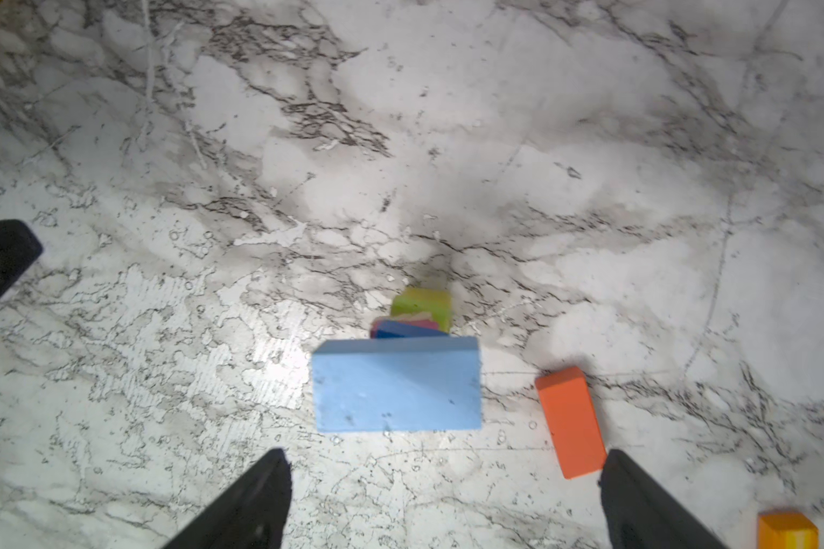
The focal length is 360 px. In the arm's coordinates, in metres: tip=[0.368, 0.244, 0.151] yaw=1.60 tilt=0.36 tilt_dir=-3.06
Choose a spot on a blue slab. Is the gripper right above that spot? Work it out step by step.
Blue slab: pixel (385, 384)
Going straight down, the gripper lands at: (447, 404)
Error right in the image ≈ -0.022 m
Error up in the image ≈ 0.008 m
Image right, in the arm's axes = (cos(yaw), sin(yaw)) = (cos(1.60), sin(1.60)) = (-0.029, 1.000)
Image up, in the arm's axes = (-sin(yaw), cos(yaw)) = (-1.000, -0.029)
Move = error right * image right + error up * image up = -0.022 * (-0.029, 1.000) + 0.008 * (-1.000, -0.029) = (-0.007, -0.022) m
Goal = tip + move = (0.368, 0.244) + (-0.007, -0.022) = (0.361, 0.222) m
Length of the move = sqrt((-0.007)^2 + (-0.022)^2) = 0.023 m
Lined up (within 0.02 m)? 0.023 >= 0.02, so no
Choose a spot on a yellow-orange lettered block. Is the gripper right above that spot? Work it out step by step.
Yellow-orange lettered block: pixel (788, 535)
Going straight down, the gripper lands at: (447, 404)
Error right in the image ≈ 0.216 m
Error up in the image ≈ -0.125 m
Image right, in the arm's axes = (cos(yaw), sin(yaw)) = (cos(1.60), sin(1.60)) = (-0.029, 1.000)
Image up, in the arm's axes = (-sin(yaw), cos(yaw)) = (-1.000, -0.029)
Move = error right * image right + error up * image up = 0.216 * (-0.029, 1.000) + (-0.125) * (-1.000, -0.029) = (0.119, 0.220) m
Goal = tip + move = (0.368, 0.244) + (0.119, 0.220) = (0.487, 0.464) m
Length of the move = sqrt(0.119^2 + 0.220^2) = 0.250 m
Lined up (within 0.02 m)? 0.250 >= 0.02, so no
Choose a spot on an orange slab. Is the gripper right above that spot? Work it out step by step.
Orange slab: pixel (561, 389)
Going straight down, the gripper lands at: (447, 404)
Error right in the image ≈ 0.069 m
Error up in the image ≈ -0.034 m (measured in the arm's xy plane; from this camera angle, the point appears above the landing spot)
Image right, in the arm's axes = (cos(yaw), sin(yaw)) = (cos(1.60), sin(1.60)) = (-0.029, 1.000)
Image up, in the arm's axes = (-sin(yaw), cos(yaw)) = (-1.000, -0.029)
Move = error right * image right + error up * image up = 0.069 * (-0.029, 1.000) + (-0.034) * (-1.000, -0.029) = (0.032, 0.070) m
Goal = tip + move = (0.368, 0.244) + (0.032, 0.070) = (0.400, 0.314) m
Length of the move = sqrt(0.032^2 + 0.070^2) = 0.077 m
Lined up (within 0.02 m)? 0.077 >= 0.02, so no
